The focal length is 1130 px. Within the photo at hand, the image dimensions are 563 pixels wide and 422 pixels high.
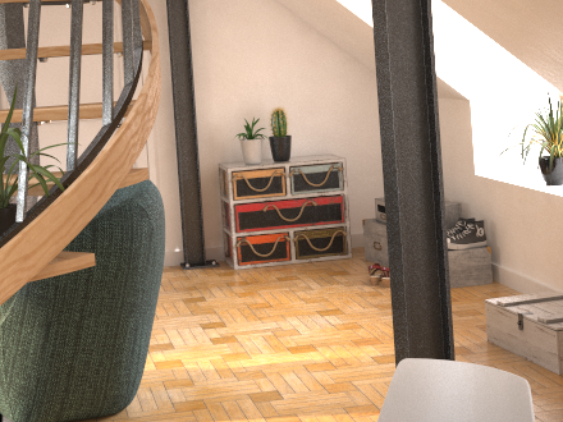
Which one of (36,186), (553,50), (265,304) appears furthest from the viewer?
(265,304)

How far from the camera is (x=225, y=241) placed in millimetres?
8113

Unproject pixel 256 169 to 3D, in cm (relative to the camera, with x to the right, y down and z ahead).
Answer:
(-17, -28, 776)

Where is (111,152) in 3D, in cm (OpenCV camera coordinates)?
(-56, -19, 371)

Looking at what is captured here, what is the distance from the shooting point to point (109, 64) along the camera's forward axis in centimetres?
382

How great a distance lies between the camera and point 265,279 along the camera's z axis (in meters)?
7.46

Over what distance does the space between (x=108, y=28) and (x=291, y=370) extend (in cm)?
219

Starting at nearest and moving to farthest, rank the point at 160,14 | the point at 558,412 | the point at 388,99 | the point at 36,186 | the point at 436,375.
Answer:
the point at 436,375 < the point at 388,99 < the point at 36,186 < the point at 558,412 < the point at 160,14

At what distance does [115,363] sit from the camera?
4.77 metres

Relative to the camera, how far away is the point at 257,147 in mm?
7791

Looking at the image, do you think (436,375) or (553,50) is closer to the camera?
(436,375)

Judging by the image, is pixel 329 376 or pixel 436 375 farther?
pixel 329 376

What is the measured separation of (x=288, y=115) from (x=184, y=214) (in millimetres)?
1035

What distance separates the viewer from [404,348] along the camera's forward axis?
11.2ft

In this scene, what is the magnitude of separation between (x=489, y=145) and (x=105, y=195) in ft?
13.1

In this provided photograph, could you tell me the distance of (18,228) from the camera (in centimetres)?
348

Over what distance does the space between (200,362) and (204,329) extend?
646 millimetres

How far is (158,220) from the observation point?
15.8 ft

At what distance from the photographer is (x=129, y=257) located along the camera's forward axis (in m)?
4.68

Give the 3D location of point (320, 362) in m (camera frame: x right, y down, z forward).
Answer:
(0.18, 0.71, 5.52)

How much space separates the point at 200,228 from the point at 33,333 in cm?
345

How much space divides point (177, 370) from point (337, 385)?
2.71 feet
